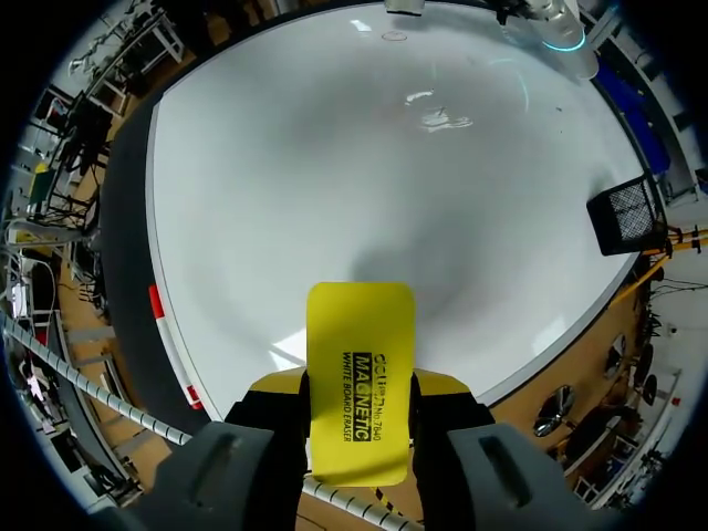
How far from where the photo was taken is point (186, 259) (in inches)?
7.20

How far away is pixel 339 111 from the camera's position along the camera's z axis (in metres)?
0.185

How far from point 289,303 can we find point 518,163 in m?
0.253

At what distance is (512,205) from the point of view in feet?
0.573

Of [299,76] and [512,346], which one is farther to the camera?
[299,76]

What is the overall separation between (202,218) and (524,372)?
0.344 meters

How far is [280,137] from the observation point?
186mm

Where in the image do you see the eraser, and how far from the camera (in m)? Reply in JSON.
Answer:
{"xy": [360, 382], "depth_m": 0.092}

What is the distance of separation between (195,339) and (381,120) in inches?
10.75

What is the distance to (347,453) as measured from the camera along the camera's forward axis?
0.278 ft

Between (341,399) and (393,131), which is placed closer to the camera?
(341,399)

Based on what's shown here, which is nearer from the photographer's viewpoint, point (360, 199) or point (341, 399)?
point (341, 399)

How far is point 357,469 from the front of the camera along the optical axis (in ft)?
0.271

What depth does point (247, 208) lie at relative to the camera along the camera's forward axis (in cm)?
18.3

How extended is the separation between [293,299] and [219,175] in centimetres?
14.6

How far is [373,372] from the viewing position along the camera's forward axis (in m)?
0.093

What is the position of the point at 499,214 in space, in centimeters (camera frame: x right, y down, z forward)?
(12.3, -5.0, 17.5)

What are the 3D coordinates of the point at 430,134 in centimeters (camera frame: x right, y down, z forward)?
(6.5, -12.5, 18.1)
